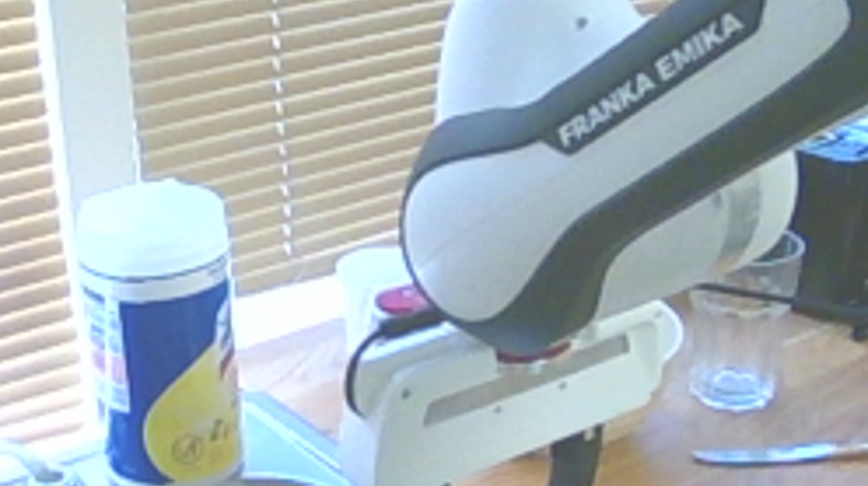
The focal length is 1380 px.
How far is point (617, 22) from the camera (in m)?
0.619
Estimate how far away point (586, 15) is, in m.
0.618
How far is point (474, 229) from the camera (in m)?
0.538
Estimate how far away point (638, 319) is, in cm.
73.6
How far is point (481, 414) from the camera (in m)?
0.713
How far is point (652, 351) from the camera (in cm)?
76.1
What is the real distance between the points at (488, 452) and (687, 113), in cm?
29.8
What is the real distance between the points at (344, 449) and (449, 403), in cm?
5.8
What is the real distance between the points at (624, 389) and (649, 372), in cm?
1.8
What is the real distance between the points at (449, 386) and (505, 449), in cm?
6.3
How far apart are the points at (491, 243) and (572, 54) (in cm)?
13.3
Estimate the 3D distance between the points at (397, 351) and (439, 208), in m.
0.150
